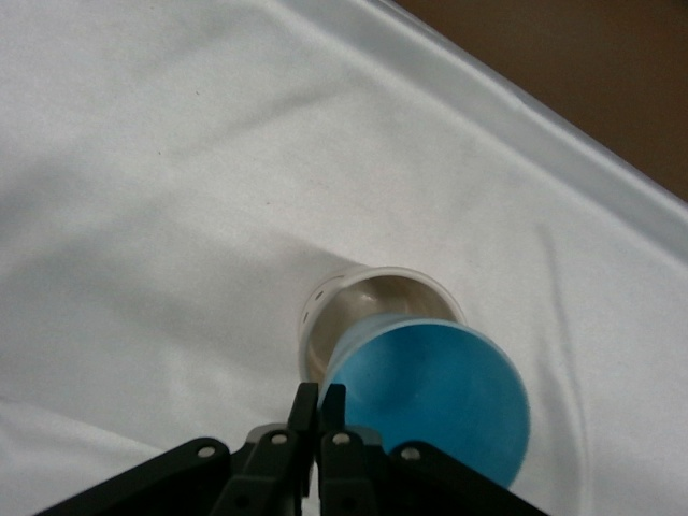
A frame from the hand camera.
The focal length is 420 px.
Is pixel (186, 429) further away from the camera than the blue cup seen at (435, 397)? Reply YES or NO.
YES

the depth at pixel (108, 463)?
The camera's distance to pixel (108, 463) comes out to 27.8 centimetres.

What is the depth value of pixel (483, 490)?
From where the picture was taken, pixel (483, 490) is about 9.5 centimetres away.

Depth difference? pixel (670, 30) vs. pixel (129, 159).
The range offset of pixel (670, 30) beyond pixel (129, 159) is 6.0 centimetres.

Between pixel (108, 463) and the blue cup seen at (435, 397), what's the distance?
A straight line from pixel (108, 463) to the blue cup seen at (435, 397) would be 22.6 centimetres long.

